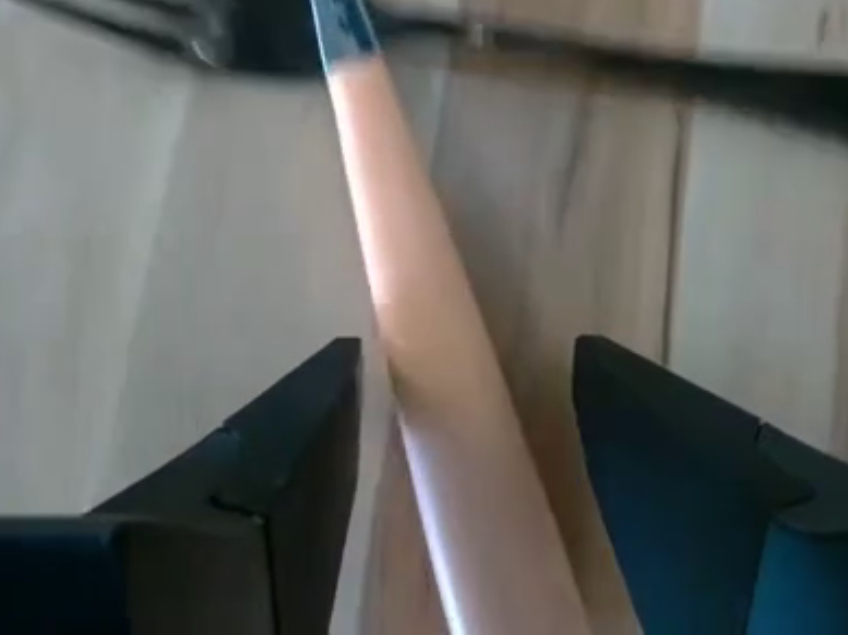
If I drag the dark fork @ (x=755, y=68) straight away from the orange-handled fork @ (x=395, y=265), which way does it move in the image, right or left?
right
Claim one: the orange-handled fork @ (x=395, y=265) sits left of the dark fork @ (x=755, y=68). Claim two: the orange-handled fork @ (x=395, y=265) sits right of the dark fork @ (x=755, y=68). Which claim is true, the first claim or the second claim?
the first claim
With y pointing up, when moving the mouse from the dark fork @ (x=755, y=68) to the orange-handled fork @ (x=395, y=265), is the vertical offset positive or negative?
negative
